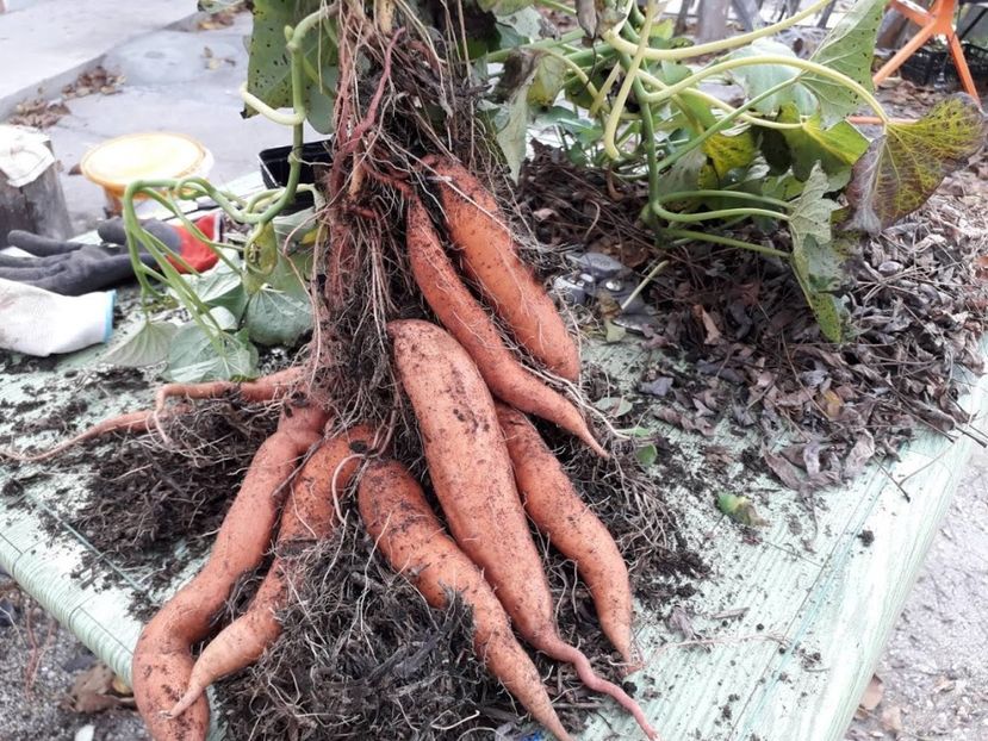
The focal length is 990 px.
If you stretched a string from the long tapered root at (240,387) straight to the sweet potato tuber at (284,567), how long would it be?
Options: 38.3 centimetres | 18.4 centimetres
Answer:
18.4 centimetres
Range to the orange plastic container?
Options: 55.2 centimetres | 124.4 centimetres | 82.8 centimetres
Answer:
124.4 centimetres
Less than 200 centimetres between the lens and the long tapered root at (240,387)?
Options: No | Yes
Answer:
Yes
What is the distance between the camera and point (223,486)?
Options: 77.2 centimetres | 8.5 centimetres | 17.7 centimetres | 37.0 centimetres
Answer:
77.2 centimetres
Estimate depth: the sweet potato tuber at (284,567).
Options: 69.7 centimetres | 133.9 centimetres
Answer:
69.7 centimetres
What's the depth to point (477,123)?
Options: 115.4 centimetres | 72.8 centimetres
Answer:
72.8 centimetres
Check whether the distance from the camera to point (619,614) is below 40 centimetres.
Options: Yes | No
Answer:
No
